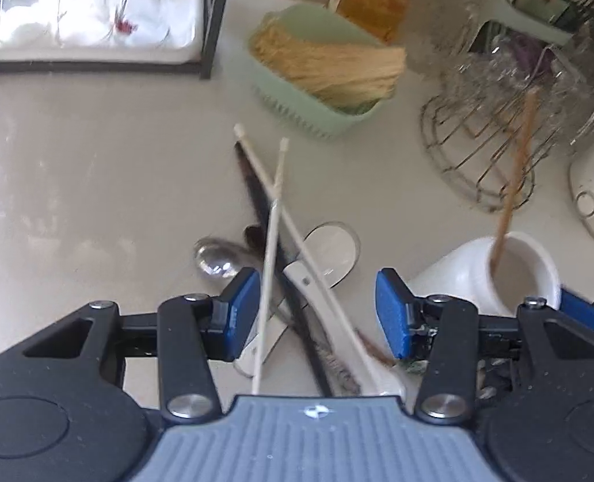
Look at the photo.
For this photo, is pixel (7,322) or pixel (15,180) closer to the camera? Going with pixel (7,322).
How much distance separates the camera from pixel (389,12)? 42.8 cm from the camera.
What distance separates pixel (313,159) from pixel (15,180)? Approximately 27.4 cm.
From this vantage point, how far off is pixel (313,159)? It's about 40.4 cm away.
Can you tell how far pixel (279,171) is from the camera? Somewhere near 36.9 cm.
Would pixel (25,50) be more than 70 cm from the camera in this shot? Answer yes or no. No
